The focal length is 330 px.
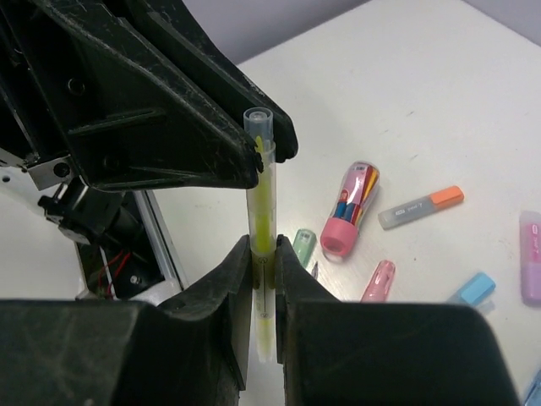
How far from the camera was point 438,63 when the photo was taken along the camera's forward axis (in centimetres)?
58.1

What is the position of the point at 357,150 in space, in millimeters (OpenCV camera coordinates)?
(124, -79, 521)

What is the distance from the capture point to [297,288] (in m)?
0.09

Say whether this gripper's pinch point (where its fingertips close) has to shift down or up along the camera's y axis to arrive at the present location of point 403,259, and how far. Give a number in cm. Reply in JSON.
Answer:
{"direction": "down", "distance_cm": 5.7}

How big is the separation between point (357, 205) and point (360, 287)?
10.4cm

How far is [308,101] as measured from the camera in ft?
1.93

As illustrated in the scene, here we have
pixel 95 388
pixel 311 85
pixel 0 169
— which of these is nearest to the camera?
pixel 95 388

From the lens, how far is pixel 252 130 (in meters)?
0.10

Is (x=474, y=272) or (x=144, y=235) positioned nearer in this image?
(x=474, y=272)

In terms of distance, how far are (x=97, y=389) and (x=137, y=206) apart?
1.769ft

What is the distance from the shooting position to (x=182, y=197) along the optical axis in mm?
534

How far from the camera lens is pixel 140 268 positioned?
0.47 metres

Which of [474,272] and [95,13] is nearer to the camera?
[95,13]

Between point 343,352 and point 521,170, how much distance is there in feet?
1.79

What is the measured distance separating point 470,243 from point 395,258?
98mm

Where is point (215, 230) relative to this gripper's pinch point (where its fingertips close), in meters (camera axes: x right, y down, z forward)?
(-0.087, 0.025, 0.345)

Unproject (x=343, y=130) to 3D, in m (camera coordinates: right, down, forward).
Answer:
(0.108, -0.114, 0.543)

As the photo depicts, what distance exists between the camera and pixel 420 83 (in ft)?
1.85

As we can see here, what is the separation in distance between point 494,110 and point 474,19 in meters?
0.23

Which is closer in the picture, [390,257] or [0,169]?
[0,169]

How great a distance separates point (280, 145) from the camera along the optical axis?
0.10 m

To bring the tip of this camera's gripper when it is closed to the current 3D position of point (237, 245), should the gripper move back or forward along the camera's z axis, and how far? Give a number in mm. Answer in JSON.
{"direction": "back", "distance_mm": 19}

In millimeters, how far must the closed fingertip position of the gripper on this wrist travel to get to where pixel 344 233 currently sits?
285

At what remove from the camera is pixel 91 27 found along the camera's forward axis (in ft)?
0.34

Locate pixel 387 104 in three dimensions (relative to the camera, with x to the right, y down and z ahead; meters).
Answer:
(0.184, -0.161, 0.555)

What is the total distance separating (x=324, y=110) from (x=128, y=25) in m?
0.49

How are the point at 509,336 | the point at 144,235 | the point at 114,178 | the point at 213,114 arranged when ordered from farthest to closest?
the point at 144,235, the point at 509,336, the point at 114,178, the point at 213,114
